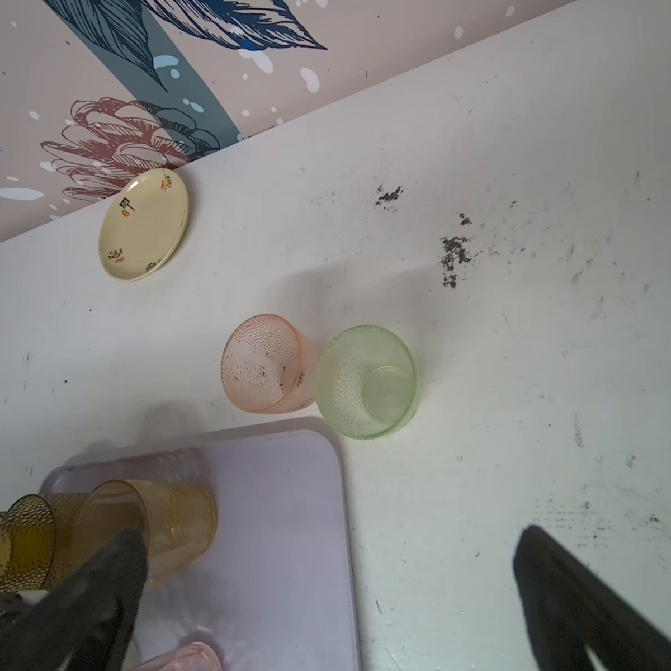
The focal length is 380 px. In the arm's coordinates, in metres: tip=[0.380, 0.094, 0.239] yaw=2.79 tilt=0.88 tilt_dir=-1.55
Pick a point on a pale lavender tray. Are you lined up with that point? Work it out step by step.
Pale lavender tray: at (260, 599)
Where the gripper would land if lowered straight down: (448, 499)
Offset right in the picture ≈ -0.162 m
Offset up in the picture ≈ -0.079 m
Picture right, in the arm's axes = (cos(yaw), sin(yaw)) = (cos(2.79), sin(2.79)) = (-0.939, 0.344)
Picture up, in the arm's axes = (-sin(yaw), cos(yaw)) = (-0.344, -0.939)
Move = offset right * picture right + offset up * picture up = -0.162 * (-0.939, 0.344) + (-0.079) * (-0.344, -0.939) = (0.179, 0.018) m
New position = tip + move = (0.380, 0.094) + (0.179, 0.018) = (0.559, 0.112) m
Length of the move = sqrt(0.179^2 + 0.018^2) = 0.180 m
Lined up (within 0.02 m)? 0.180 >= 0.02, so no
